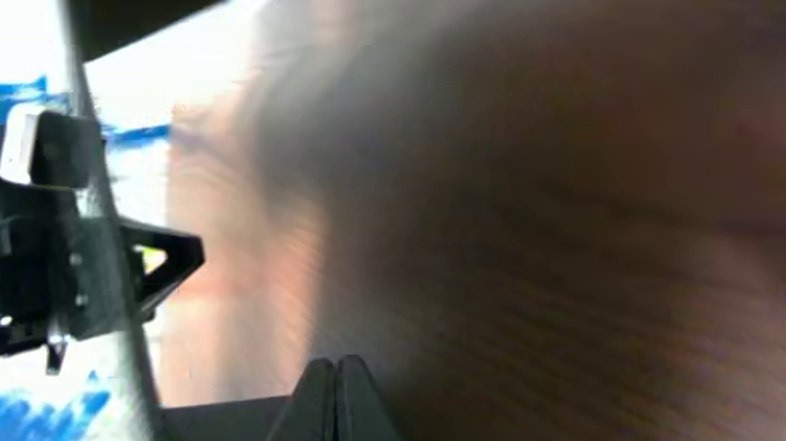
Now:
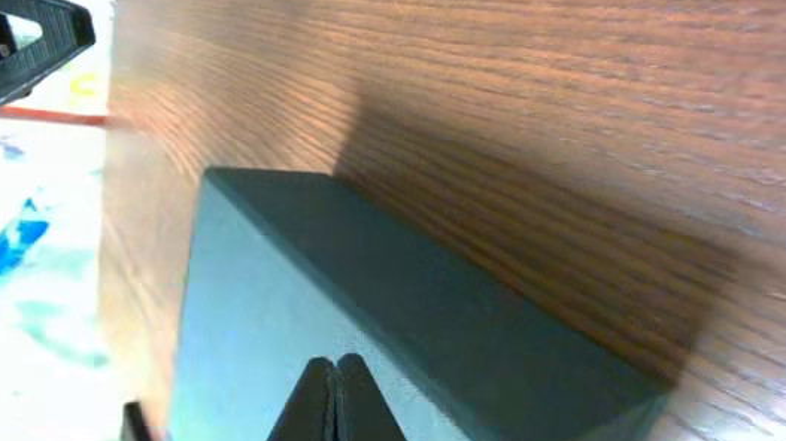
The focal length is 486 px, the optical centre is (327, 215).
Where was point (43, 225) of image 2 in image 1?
[105, 395]
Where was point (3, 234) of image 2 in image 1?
[69, 408]
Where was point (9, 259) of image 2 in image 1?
[73, 433]
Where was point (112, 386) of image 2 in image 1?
out of view
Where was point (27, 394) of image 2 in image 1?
out of view
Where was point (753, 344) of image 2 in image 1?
out of view
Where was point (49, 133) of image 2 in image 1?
hidden
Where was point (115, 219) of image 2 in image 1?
[167, 390]
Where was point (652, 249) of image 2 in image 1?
out of view
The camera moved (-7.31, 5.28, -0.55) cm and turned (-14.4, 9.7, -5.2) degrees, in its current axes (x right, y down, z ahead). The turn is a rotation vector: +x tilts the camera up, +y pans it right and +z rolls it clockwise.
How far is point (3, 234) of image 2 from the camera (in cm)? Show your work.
Same point in image 1: (69, 408)
Lens distortion: small
Corrected for the turn = (69, 408) rotated by (14.4, -9.7, 5.2) degrees = (-39, 262)
Disparity in x = -39 - 3 = -42 px
Pixels from centre = -39 - 327 = -366 px
Depth = (focal length * move right - pixels from centre * move ahead) / disparity = (486 * (-7.31) - (-366) * (-0.55)) / (-42) = (-3552.66 - 201.3) / (-42) = -3753.96 / (-42) = 89.4 cm
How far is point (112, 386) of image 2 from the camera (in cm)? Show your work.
Same point in image 1: out of view, so can't triangulate
Depth by eye: about 87.0 cm
